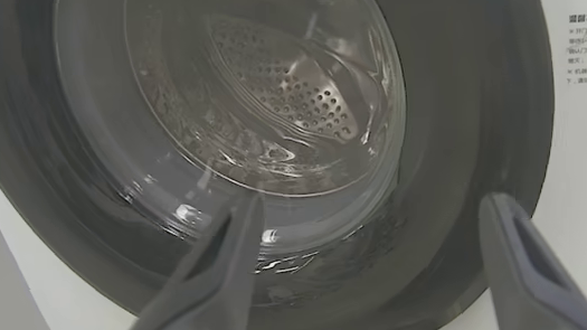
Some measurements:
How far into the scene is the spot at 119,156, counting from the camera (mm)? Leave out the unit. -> 503
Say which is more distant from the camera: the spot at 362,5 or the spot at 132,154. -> spot at 132,154
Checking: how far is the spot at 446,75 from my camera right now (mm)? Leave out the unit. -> 328
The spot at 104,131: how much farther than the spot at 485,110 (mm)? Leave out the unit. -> 176
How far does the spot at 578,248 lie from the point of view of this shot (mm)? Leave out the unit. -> 392
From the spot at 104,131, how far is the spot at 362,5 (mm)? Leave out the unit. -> 260
